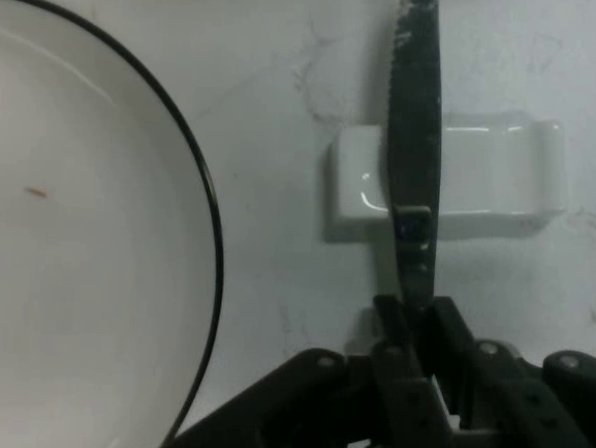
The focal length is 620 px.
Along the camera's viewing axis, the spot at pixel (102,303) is 20.7 cm out.
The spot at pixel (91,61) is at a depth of 20.8 cm.
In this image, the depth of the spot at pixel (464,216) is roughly 19.6 cm.
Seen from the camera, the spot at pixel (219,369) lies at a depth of 20.4 cm.
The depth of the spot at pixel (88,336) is 20.6 cm.
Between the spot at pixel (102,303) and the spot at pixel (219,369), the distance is 4.4 cm.
